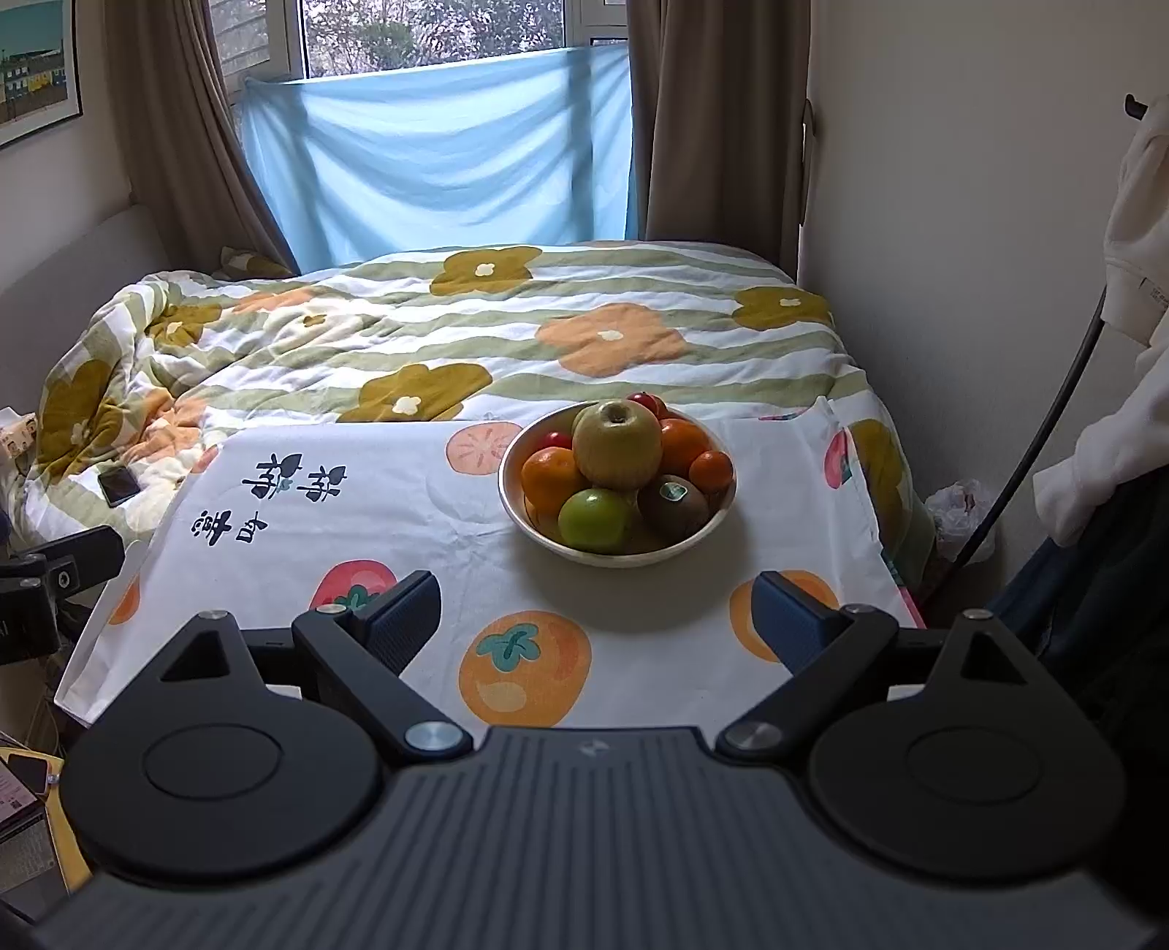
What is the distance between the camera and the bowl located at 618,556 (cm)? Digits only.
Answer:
41.3
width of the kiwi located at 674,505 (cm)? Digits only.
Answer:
4.8
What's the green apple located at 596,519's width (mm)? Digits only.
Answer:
56
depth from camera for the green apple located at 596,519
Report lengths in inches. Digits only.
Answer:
15.7
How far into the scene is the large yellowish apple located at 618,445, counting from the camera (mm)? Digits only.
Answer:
409
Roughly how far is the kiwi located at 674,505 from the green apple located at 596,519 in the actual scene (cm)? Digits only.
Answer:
6.4
